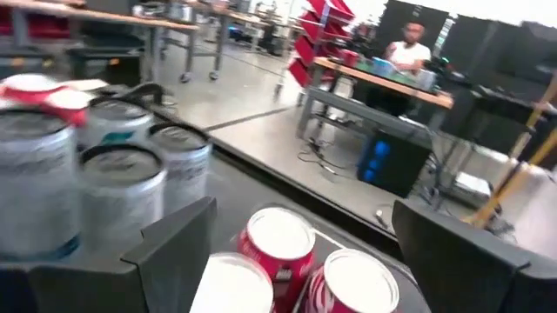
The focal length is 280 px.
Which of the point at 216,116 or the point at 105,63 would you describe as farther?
the point at 216,116

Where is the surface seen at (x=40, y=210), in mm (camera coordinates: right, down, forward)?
(-187, 41, 220)

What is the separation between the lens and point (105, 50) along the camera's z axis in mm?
2492

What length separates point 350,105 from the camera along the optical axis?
9.217ft

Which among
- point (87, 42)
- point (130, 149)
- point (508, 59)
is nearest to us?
point (130, 149)

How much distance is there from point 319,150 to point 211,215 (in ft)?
9.52

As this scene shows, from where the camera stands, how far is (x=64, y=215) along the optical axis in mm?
230

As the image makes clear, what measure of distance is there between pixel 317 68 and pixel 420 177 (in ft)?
5.32

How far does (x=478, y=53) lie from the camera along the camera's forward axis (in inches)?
117.38

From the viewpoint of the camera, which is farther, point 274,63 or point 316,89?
point 274,63

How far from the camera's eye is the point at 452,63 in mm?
3086

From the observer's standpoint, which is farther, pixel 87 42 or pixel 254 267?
pixel 87 42

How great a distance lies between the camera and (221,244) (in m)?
0.37

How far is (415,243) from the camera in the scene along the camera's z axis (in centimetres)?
9.2

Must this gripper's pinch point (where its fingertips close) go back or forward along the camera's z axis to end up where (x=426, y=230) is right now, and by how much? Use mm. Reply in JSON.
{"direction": "back", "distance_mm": 23}

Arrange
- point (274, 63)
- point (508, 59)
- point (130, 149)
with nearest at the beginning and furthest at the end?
point (130, 149)
point (508, 59)
point (274, 63)

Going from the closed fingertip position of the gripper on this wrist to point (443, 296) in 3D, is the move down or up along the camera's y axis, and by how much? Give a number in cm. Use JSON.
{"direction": "down", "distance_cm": 2.1}

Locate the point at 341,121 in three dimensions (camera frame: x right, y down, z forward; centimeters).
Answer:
(76.2, -45.5, 344.7)

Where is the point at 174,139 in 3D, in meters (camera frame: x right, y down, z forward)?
(-0.090, -0.016, 0.243)

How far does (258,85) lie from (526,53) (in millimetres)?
3252

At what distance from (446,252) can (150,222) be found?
19.3cm

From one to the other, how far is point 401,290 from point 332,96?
2716mm

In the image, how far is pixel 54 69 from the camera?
7.030 feet

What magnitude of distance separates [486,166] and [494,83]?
0.95 meters

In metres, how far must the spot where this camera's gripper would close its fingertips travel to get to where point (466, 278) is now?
0.06

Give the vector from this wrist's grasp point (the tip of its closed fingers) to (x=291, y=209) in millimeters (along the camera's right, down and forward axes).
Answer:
(11, 68, 365)

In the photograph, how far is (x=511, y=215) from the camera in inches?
108.78
